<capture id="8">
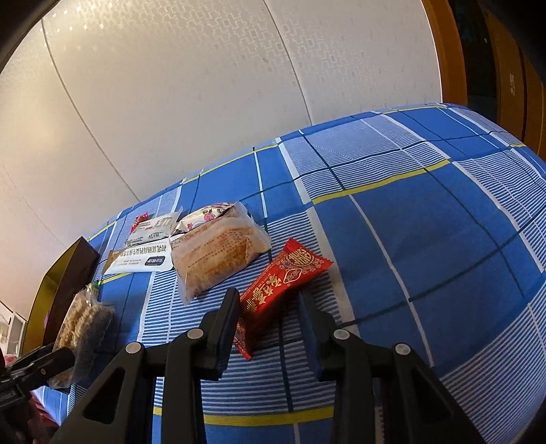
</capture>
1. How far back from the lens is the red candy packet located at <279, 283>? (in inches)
About 4.8 inches from the camera.
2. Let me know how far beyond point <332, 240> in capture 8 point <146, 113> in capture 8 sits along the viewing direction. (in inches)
Looks like 5.0 inches.
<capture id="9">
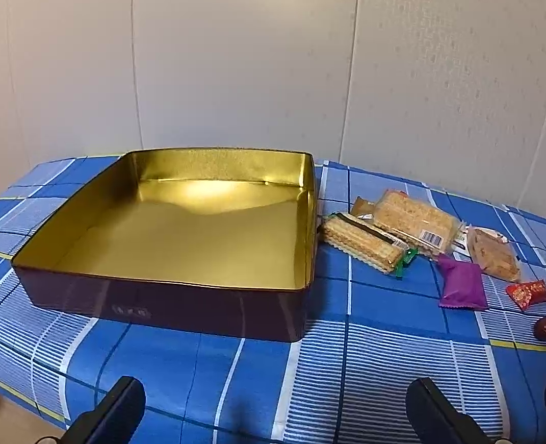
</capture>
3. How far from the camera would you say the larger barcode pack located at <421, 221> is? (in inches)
That's 13.1 inches.
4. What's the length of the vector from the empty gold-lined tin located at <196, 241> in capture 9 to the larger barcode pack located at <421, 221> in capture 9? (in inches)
Approximately 9.8 inches.
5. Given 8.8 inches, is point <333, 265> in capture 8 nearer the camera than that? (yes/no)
Yes.
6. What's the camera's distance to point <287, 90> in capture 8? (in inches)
Point <287, 90> in capture 8 sits about 11.5 inches away.
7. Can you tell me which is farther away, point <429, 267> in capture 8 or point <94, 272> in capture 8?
Point <94, 272> in capture 8, I'd say.
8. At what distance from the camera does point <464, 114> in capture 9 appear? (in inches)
Roughly 18.2 inches.
